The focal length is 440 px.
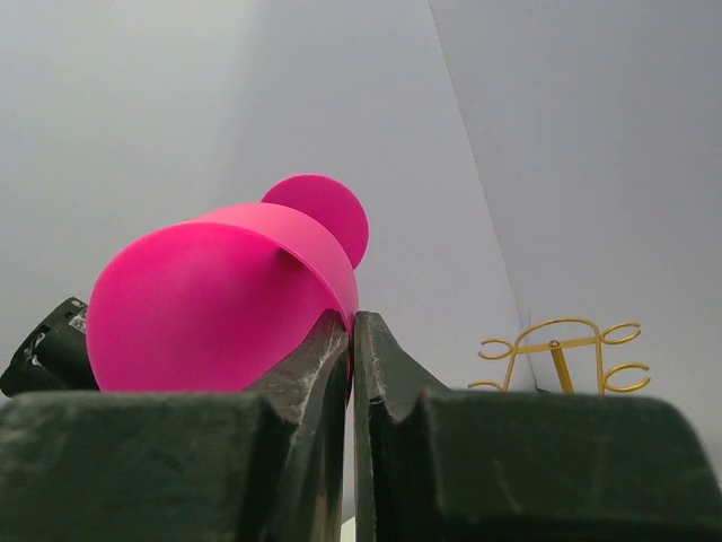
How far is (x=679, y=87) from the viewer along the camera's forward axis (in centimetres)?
47.7

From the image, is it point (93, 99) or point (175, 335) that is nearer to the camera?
point (175, 335)

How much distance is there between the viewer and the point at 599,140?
58.3 centimetres

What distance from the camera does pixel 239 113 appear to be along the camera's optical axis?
2.108ft

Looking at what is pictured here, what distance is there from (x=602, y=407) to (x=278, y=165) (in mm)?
673

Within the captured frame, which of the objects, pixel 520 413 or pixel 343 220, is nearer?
pixel 520 413

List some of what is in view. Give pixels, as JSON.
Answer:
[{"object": "bowl", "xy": [214, 299]}]

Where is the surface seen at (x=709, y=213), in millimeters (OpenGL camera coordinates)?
(404, 62, -505)

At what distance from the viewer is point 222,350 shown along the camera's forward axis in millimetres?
174

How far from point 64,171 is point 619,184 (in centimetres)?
73.2

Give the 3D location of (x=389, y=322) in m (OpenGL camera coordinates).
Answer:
(0.055, -0.096, -0.778)

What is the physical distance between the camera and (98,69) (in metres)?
0.572

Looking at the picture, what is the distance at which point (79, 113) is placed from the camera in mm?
571

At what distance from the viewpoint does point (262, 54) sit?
0.647 m

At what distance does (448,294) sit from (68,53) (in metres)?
0.680

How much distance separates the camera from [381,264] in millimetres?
759

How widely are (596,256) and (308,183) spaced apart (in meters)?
0.560

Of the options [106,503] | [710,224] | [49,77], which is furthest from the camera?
[49,77]
